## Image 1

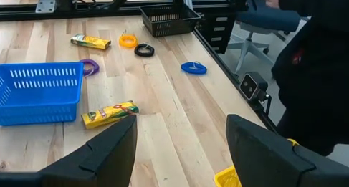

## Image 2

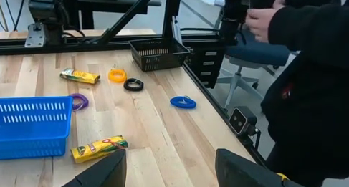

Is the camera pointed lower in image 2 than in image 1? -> No.
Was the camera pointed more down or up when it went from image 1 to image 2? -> Up.
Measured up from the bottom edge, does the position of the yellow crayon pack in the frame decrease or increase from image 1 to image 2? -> Decrease.
